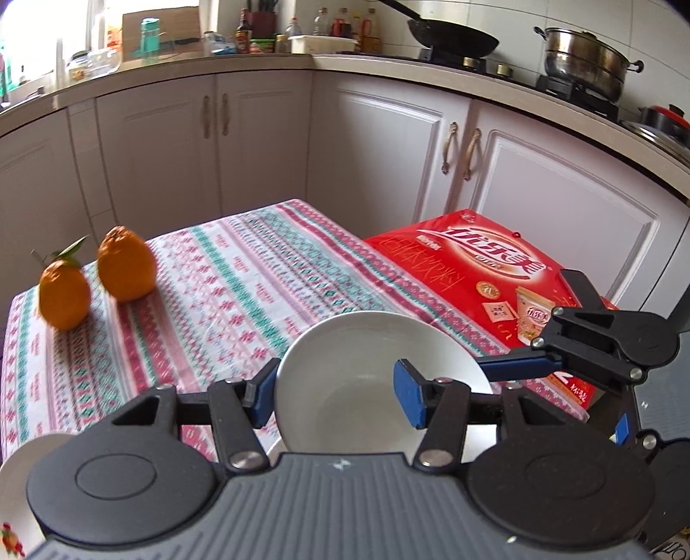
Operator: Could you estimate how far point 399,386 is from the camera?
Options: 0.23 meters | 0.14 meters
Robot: 0.14 meters
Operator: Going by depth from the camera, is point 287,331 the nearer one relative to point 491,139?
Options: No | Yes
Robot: Yes
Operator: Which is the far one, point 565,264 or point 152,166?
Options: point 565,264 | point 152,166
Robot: point 152,166
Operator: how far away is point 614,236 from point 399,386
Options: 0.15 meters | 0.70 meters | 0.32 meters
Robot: 0.70 meters
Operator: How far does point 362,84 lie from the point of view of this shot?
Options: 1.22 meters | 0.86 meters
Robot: 0.86 meters
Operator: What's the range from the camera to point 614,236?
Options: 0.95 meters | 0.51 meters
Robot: 0.51 meters
